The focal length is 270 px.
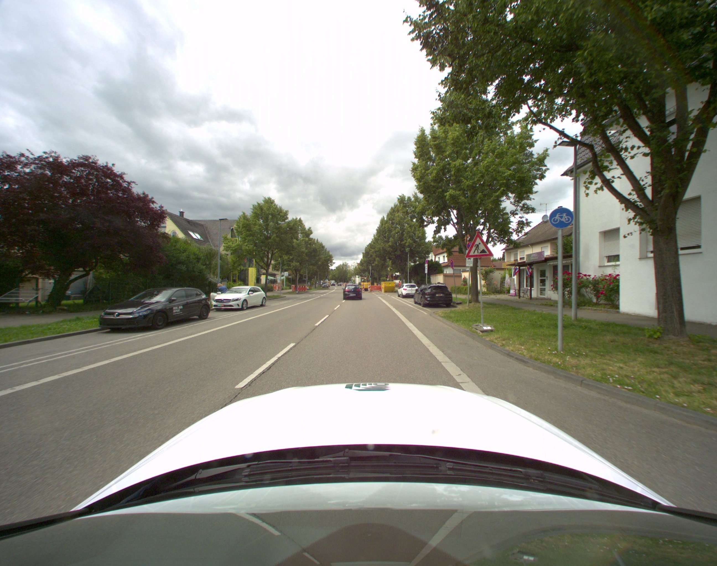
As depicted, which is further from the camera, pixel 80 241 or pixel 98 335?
pixel 80 241

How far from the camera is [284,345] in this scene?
6635mm

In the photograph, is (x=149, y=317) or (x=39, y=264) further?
(x=39, y=264)

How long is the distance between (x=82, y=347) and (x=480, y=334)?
10335 millimetres

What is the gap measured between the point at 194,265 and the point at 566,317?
76.7ft

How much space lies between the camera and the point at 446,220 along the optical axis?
723 inches

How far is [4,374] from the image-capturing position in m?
4.69

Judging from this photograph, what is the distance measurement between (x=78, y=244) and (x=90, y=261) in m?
0.94

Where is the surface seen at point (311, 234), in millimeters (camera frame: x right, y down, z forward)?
(-8305, -7440, 42827)

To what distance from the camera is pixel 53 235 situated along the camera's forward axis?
12.7m

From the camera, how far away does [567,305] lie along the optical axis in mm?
13249

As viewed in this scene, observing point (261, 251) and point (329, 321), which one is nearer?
point (329, 321)

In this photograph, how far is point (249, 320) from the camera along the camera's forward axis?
11300 mm

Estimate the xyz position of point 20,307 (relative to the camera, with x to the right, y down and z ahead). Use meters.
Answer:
(-17.51, 1.33, 13.68)

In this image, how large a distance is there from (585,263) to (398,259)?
2979 centimetres

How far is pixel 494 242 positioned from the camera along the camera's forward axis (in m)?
18.5

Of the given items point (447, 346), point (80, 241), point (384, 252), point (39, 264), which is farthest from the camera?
point (384, 252)

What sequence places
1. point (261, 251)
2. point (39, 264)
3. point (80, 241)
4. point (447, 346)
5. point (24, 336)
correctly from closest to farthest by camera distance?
point (447, 346)
point (24, 336)
point (39, 264)
point (80, 241)
point (261, 251)

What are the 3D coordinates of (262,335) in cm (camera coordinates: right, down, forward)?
(-305, 160, 806)

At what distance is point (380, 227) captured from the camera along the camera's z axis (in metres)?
40.8

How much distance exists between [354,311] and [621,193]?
11388 millimetres

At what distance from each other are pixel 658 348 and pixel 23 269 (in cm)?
2408

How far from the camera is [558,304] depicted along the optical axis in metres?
13.9
